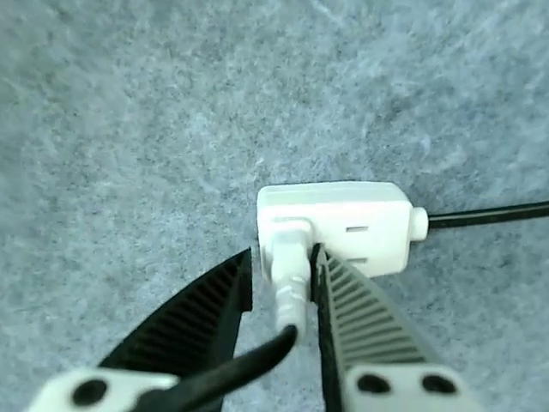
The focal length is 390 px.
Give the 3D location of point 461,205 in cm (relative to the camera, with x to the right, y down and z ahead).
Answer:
(7.5, -0.1, 15.3)

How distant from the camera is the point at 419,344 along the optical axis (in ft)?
0.29

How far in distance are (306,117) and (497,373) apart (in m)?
0.16

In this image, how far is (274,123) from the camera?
0.450 ft

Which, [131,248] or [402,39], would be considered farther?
[131,248]

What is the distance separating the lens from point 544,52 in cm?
12.8

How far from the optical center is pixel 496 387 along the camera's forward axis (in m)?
0.20

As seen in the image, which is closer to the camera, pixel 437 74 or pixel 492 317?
pixel 437 74

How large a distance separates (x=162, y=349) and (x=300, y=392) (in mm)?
131

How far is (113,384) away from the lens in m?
0.07

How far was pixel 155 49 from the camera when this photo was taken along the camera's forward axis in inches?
4.92

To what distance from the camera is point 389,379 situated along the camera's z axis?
0.07 meters

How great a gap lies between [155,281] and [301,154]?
83 millimetres

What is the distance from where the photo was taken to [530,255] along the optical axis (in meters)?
0.16

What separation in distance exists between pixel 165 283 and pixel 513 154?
0.15m

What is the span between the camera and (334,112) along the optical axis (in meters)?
0.14

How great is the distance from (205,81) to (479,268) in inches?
5.20

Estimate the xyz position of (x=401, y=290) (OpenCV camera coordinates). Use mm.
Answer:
(55, 35, 167)

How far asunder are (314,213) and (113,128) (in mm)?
76

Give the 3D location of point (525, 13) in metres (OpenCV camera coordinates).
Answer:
(0.080, -0.062, 0.123)
